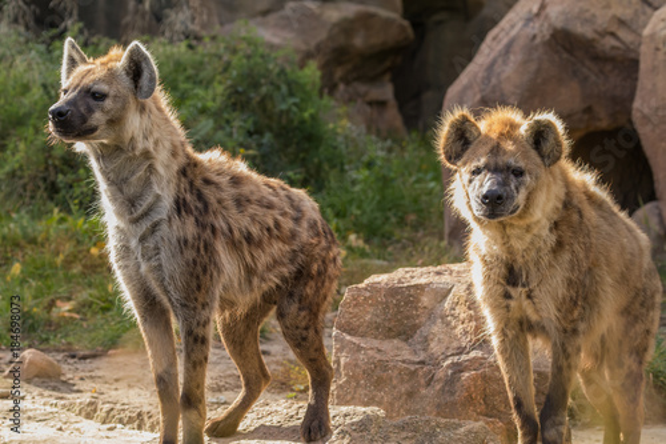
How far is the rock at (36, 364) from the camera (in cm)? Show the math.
Edge pixels: (4, 374), (62, 370)
True span ~ 32.1 cm
Span in the image = sqrt((62 - 4)**2 + (374 - 370)**2) = 58 px
Focal length ~ 1840 px
Depth = focal length * true span / span in the image = 1840 * 32.1 / 58 = 1018.3 cm
